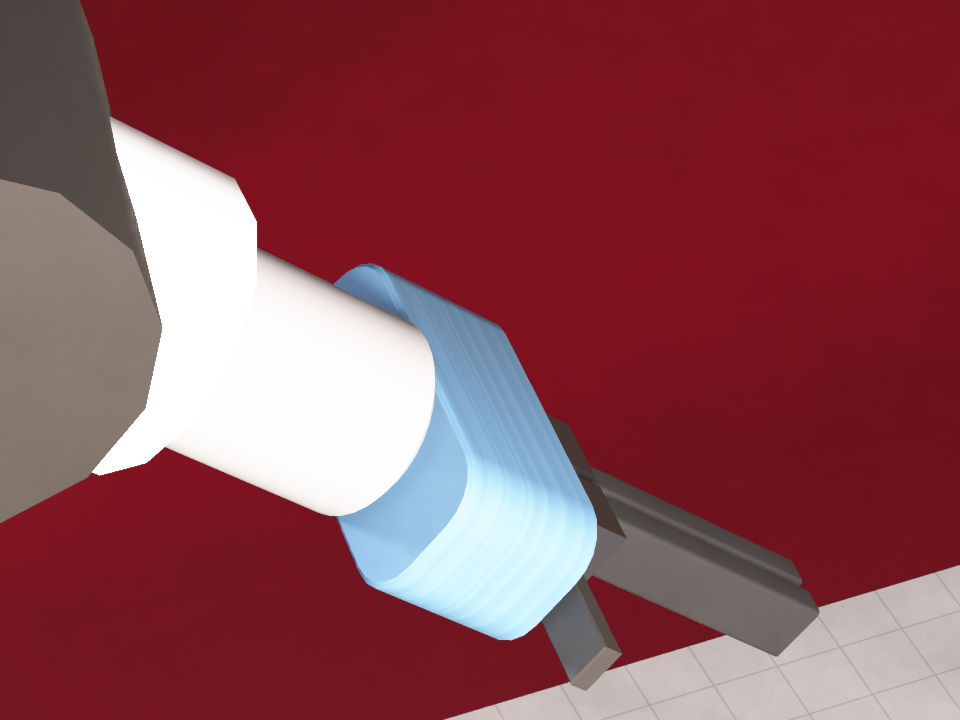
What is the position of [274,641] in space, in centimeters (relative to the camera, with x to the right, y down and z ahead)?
(-15.5, 21.2, 257.0)

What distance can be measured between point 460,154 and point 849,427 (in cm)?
47.8

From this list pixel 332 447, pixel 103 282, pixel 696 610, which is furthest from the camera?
pixel 696 610

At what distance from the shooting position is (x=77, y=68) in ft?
2.404

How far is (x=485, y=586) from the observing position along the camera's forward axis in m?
0.804

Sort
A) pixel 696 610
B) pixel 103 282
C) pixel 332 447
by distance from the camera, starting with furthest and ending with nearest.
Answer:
pixel 696 610, pixel 332 447, pixel 103 282

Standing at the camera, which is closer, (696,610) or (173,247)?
(173,247)

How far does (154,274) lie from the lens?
0.737 meters

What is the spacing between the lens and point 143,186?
0.740 metres

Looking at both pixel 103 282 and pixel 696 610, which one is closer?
pixel 103 282

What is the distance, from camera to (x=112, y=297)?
699 millimetres

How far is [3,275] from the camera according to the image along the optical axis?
2.259ft

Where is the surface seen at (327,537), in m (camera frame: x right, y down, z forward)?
(-0.119, 0.138, 2.656)

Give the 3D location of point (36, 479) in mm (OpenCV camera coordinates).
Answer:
(-94, 25, 726)

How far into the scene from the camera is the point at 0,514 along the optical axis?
0.730 metres

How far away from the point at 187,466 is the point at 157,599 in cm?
15.1

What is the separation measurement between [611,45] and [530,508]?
2.385 meters

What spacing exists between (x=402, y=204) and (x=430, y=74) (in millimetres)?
194

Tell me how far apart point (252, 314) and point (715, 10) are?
247.1 cm

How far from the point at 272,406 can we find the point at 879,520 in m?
1.940

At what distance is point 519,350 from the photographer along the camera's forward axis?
9.280 ft

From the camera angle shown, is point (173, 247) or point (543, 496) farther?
point (543, 496)

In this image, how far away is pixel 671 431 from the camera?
9.038 ft
